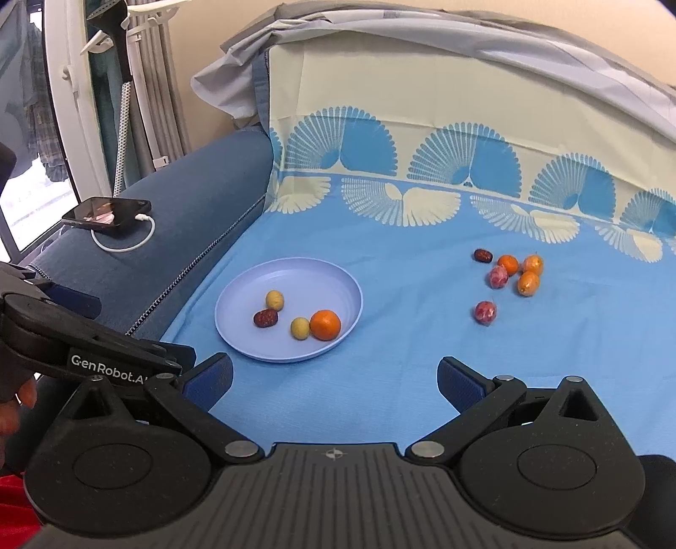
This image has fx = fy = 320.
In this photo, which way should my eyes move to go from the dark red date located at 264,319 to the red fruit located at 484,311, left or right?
Right.
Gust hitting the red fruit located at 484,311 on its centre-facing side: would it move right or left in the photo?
Right.
